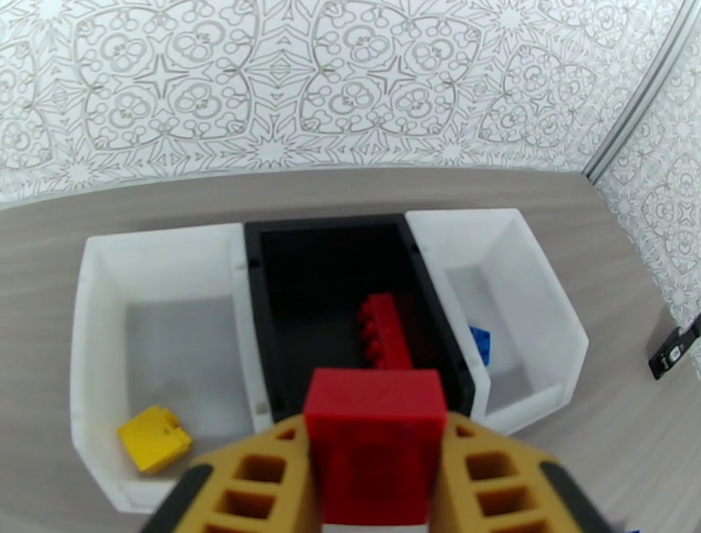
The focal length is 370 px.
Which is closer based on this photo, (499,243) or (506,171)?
(499,243)

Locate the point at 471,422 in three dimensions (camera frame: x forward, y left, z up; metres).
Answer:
(0.080, -0.025, -0.041)

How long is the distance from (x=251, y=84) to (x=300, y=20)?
0.082m

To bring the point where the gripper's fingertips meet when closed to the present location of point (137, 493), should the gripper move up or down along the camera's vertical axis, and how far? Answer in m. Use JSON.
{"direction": "down", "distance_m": 0.094}

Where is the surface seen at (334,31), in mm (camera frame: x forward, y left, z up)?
(300, 33, 214)

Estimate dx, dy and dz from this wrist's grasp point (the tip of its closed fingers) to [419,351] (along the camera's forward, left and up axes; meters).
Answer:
(0.159, -0.033, -0.019)

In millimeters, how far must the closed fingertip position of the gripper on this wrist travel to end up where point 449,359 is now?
137

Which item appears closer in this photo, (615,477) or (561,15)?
(615,477)

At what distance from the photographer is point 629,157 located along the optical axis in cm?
53.9

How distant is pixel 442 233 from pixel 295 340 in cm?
14.6

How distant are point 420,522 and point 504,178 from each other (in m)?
0.485

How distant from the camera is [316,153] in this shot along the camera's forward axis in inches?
16.64

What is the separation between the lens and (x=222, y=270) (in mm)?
254

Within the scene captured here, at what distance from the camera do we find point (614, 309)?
1.285 ft

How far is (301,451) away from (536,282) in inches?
10.93

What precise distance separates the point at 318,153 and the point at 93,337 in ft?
1.066

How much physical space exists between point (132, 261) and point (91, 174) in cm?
21.0

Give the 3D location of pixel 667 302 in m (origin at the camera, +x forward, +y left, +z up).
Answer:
(0.485, -0.547, -0.086)

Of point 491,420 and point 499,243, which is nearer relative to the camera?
point 491,420

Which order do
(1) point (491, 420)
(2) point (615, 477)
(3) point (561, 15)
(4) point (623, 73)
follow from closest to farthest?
(1) point (491, 420), (2) point (615, 477), (3) point (561, 15), (4) point (623, 73)

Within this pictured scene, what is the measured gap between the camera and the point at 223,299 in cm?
27.7

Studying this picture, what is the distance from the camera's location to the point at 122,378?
0.207 meters

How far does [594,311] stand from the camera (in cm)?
38.1

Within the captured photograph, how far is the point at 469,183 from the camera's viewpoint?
457mm

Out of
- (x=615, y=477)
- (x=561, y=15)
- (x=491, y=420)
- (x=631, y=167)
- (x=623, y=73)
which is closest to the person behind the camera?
(x=491, y=420)

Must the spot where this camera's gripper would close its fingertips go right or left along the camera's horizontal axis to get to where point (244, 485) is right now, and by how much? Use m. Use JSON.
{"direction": "left", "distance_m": 0.026}

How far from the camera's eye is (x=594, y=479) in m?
0.249
